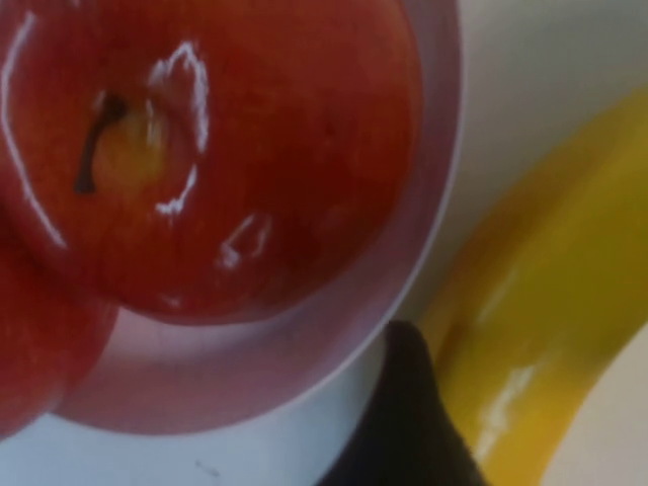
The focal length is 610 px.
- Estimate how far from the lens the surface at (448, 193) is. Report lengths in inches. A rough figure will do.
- Roughly 6 in
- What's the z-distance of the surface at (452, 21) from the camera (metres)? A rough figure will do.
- Roughly 0.16 m
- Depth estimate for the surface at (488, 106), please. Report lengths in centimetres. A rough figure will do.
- Roughly 16 cm
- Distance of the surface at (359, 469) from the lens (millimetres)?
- Roughly 68 mm
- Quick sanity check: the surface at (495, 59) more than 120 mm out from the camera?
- Yep
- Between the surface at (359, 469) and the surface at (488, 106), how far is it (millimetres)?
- Roughly 120 mm
